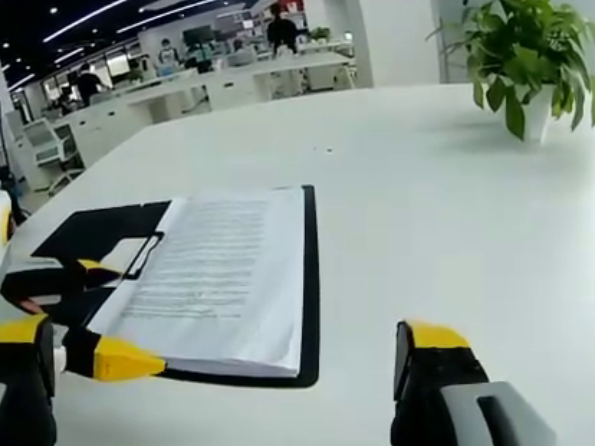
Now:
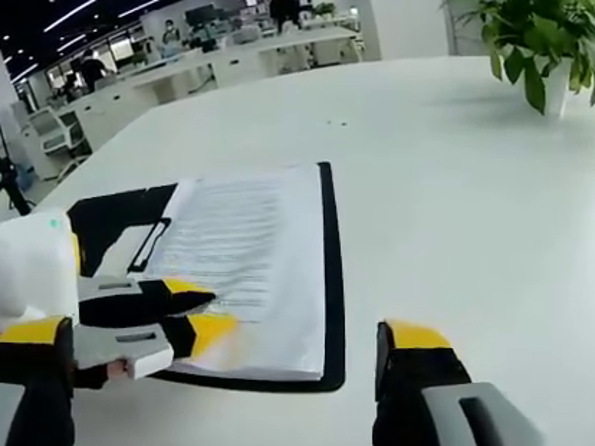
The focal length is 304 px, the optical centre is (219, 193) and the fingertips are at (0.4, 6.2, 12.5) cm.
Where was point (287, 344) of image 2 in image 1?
[267, 344]
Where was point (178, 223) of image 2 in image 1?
[170, 236]
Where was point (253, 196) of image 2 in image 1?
[240, 214]
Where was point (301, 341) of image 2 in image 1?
[280, 342]
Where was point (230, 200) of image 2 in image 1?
[218, 217]
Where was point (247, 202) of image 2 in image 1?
[235, 218]
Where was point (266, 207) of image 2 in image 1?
[252, 224]
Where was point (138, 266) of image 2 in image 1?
[132, 275]
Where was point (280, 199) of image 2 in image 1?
[266, 217]
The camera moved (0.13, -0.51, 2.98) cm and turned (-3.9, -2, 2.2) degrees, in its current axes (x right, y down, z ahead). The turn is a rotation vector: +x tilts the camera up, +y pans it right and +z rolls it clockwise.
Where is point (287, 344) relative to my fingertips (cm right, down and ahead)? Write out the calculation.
In image 1: (267, 344)
Lens distortion: significant, but it mostly cancels in the depth
Corrected for the turn = (267, 344) rotated by (3.9, 2, -2.2) degrees = (282, 318)
Disparity in y = 318 − 344 = -26 px
Pixels from centre = 318 − 193 = 125 px
Depth = (focal length × move down − pixels from centre × move ahead) / disparity = (304 × (-0.51) − 125 × 2.98) / (-26) = (-155.04 − 372.5) / (-26) = -527.54 / (-26) = 20.3 cm
Right of the camera ≈ 5.1 cm
Down from the camera ≈ 11.3 cm
From the fingertips = (right, down, depth) − fingertips = (5.1, 11.3, 20.3) − (0.4, 6.2, 12.5) = (4.7, 5.1, 7.8) cm
Between the fingers? no
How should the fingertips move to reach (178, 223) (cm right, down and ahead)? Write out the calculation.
In image 1: (170, 236)
Lens distortion: small
Corrected for the turn = (170, 236) rotated by (3.9, 2, -2.2) degrees = (182, 217)
Disparity in y = 217 − 223 = -6 px, too small to triangulate
Estimated depth ≈ 38.0 cm
Right of the camera ≈ -5.1 cm
Down from the camera ≈ 3.9 cm
From the fingertips = (right, down, depth) − fingertips = (-5.1, 3.9, 38.0) − (0.4, 6.2, 12.5) = (-5.5, -2.3, 25.5) cm
Between the fingers? no
